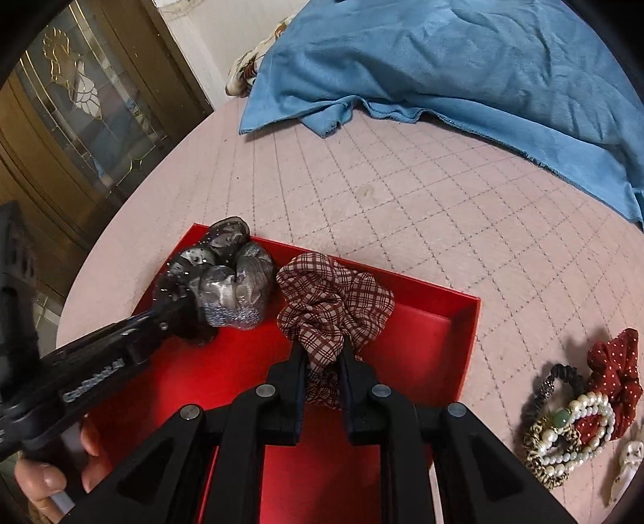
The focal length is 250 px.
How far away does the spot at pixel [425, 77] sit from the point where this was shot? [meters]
Approximately 0.227 m.

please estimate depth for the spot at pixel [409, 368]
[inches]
Approximately 5.3 in.

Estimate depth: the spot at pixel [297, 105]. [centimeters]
Approximately 34.1 cm.

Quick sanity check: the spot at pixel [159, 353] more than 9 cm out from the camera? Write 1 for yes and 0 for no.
1

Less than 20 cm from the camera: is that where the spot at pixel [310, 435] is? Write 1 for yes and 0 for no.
1

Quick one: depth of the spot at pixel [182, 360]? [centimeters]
Approximately 17.3 cm.

